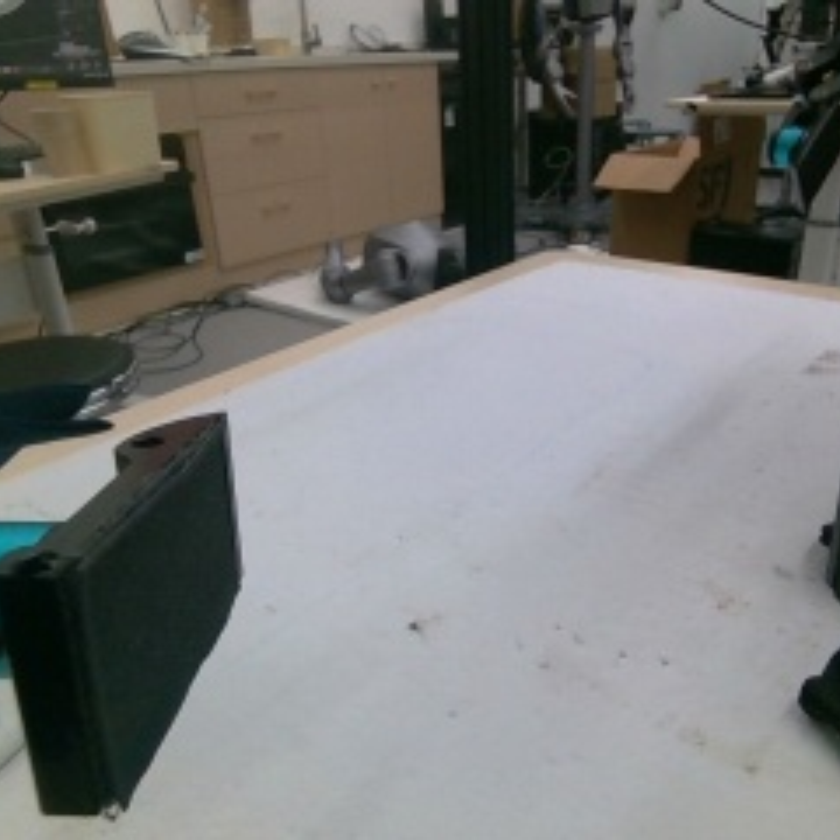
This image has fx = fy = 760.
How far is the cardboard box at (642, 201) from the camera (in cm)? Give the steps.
Physical size ≈ 24.1 cm
Edges: (614, 201), (694, 201)
Apparent size = 694 - 614 = 80 px
Distance from the camera = focal length * physical size / apparent size = 760 * 24.1 / 80 = 228.9 cm
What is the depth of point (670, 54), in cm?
477.2
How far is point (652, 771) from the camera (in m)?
0.220
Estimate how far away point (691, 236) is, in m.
2.259
